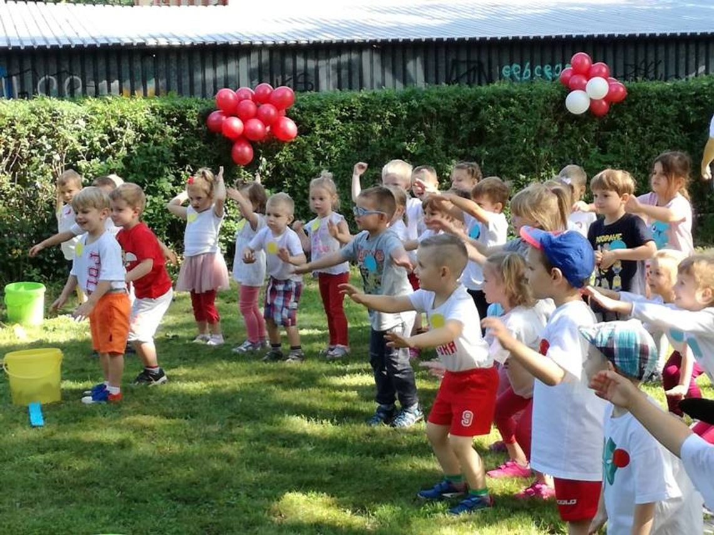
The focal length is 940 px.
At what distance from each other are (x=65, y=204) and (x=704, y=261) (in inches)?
296

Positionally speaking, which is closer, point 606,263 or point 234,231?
point 606,263

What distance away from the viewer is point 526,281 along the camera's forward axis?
510 cm

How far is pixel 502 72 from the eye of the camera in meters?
17.6

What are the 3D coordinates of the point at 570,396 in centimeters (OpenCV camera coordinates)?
(97, 58, 428)

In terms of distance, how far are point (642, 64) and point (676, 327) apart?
15.8 meters

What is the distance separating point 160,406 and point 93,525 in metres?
2.15

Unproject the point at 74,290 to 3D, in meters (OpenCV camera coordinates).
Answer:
(-3.38, 0.28, 11.28)

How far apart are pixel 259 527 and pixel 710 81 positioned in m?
12.1

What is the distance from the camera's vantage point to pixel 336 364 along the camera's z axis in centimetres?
845

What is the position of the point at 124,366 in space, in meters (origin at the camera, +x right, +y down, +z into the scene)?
(-2.08, 0.89, 8.48)

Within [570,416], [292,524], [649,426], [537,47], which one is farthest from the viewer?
[537,47]

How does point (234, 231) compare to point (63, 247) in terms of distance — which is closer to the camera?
point (63, 247)

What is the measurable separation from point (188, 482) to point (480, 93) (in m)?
9.24

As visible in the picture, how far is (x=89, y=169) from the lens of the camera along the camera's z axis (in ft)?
38.8

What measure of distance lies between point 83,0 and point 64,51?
1261 inches

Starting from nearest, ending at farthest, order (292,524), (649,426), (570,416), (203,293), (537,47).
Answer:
(649,426)
(570,416)
(292,524)
(203,293)
(537,47)

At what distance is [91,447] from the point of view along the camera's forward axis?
6.45m

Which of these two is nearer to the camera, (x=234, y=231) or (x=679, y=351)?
(x=679, y=351)

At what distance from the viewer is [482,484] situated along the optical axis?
5.24m

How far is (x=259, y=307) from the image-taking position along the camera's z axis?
1091 cm

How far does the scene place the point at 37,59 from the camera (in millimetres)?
15211

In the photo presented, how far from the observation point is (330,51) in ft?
55.2
